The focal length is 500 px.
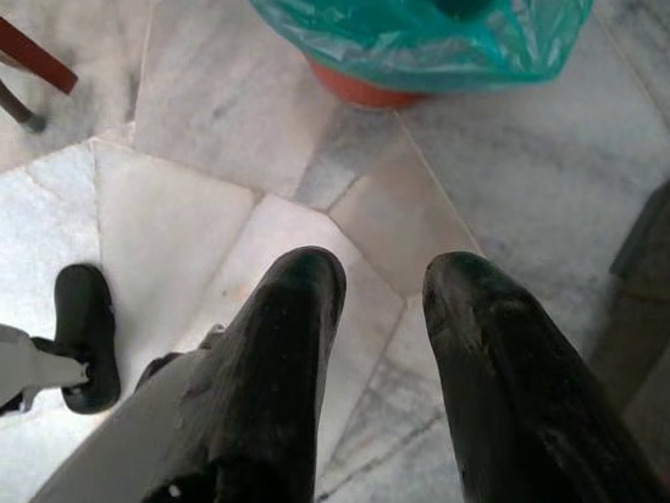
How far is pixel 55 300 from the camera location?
62.5 centimetres

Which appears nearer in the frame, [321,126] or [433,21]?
[433,21]

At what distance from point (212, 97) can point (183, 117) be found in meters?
0.05

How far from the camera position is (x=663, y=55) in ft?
2.01

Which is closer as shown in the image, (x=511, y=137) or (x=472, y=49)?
(x=472, y=49)

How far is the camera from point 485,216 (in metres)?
0.62

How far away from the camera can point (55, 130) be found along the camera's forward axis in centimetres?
64.0

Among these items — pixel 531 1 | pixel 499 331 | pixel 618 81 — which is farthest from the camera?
pixel 618 81

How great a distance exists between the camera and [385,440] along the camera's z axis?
631 millimetres

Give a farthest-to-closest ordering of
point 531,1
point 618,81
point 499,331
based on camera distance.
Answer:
1. point 618,81
2. point 531,1
3. point 499,331

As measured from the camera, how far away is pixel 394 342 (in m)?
0.63

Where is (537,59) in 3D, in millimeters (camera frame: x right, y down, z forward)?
(142, -135, 334)

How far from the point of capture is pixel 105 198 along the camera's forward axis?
2.101ft

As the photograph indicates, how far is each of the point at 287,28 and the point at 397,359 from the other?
0.43m

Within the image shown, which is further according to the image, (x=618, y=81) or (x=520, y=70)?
(x=618, y=81)

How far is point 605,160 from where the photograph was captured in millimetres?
618

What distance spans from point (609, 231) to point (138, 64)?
2.129 feet

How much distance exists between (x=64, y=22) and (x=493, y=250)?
24.88 inches

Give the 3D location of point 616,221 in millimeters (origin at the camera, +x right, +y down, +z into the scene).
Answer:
(365, -39, 619)

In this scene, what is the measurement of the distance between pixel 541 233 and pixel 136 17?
23.47 inches

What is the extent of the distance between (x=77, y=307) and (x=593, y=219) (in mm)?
662

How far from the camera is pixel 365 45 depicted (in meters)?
0.34

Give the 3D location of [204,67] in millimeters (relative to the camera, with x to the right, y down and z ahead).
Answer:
(-169, -239, 633)
